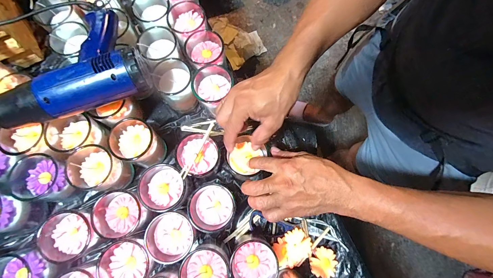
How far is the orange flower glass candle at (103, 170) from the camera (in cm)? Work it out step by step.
Edge pixels: (65, 168), (134, 168)
Real span ≈ 12.1 cm
Apparent span = 134 − 65 = 69 px
Focal length ≈ 240 px
Distance from the camera = focal length × real span / apparent span = 240 × 12.1 / 69 = 42.1 cm
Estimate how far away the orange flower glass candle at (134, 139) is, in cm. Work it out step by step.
Edge pixels: (108, 142), (165, 142)
Real span ≈ 10.3 cm
Apparent span = 165 − 108 = 57 px
Distance from the camera = focal length × real span / apparent span = 240 × 10.3 / 57 = 43.4 cm
